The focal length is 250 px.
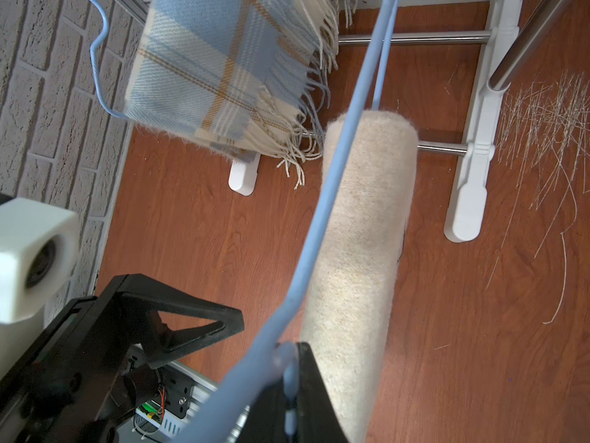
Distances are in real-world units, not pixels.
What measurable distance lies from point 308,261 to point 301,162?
1.261ft

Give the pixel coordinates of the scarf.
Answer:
(206, 70)

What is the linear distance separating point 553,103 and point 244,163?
0.467 m

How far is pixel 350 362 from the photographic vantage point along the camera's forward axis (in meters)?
0.167

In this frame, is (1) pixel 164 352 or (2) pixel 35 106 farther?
(2) pixel 35 106

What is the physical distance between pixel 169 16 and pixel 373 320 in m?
0.283

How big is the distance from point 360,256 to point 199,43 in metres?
0.239

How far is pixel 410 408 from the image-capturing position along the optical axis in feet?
1.233

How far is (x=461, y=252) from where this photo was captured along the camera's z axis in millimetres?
372

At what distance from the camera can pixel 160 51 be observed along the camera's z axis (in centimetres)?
22.1

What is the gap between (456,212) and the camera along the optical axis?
34.1cm

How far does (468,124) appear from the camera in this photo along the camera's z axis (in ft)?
1.185

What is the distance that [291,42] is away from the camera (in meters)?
0.327

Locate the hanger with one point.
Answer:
(335, 183)

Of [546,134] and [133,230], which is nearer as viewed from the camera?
[546,134]

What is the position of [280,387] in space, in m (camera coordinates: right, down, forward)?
(-0.004, 0.044, 0.072)

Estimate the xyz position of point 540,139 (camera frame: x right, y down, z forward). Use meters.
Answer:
(0.349, -0.109, 0.353)

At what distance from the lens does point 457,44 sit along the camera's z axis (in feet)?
1.302

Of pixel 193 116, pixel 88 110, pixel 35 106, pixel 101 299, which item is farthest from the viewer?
pixel 88 110
